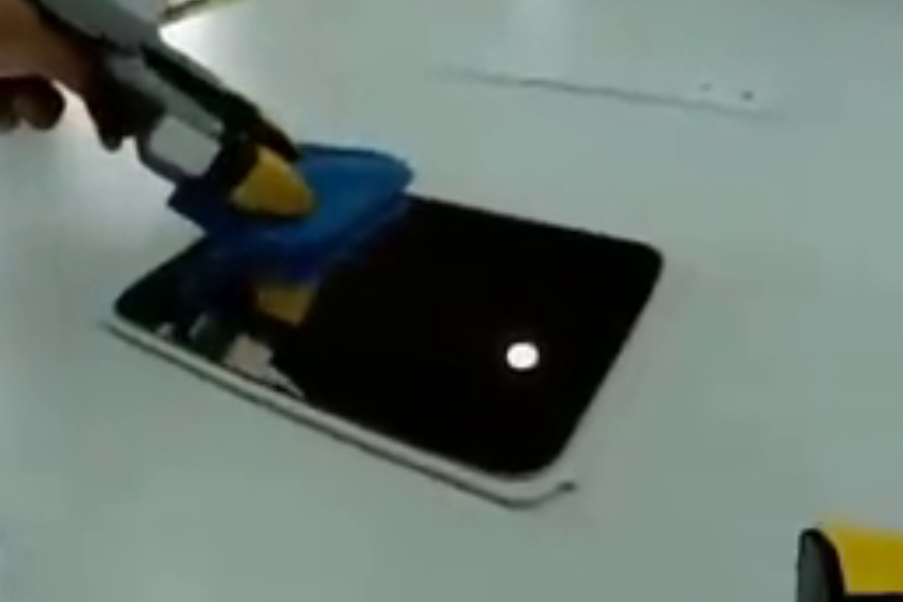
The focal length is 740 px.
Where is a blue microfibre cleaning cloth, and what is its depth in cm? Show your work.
Pixel: (362, 187)
Endpoints: (205, 238), (403, 193)
Span in pixels = √((403 - 205)² + (238 - 193)²) = 203 px
Actual span ≈ 10.7 cm
Distance from the camera = focal length × actual span / span in pixels = 740 × 10.7 / 203 = 39.0 cm
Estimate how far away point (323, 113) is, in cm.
56.2
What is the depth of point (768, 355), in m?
0.259
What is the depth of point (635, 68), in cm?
57.3
